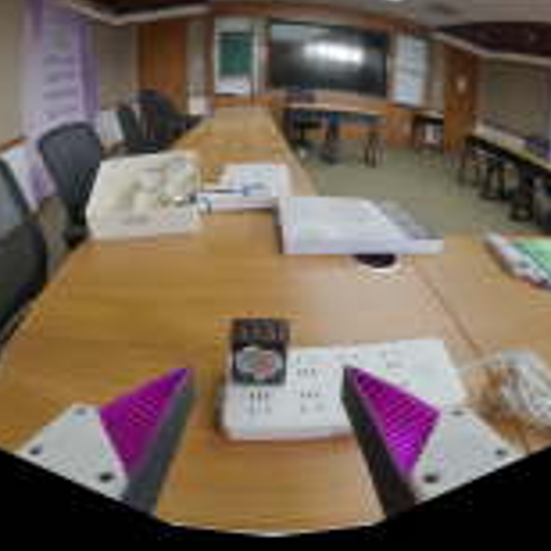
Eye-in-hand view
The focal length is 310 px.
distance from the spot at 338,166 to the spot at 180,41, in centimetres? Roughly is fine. 360 centimeters.
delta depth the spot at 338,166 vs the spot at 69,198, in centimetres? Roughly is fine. 269 centimeters.
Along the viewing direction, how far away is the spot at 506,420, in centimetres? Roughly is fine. 23 centimeters.
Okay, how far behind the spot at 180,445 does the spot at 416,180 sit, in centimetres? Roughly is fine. 323 centimeters.
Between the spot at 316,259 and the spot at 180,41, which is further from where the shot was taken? The spot at 180,41.
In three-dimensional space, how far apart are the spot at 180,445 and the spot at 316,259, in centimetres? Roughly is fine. 34 centimeters.
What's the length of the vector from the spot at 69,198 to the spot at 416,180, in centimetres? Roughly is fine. 363 centimeters.
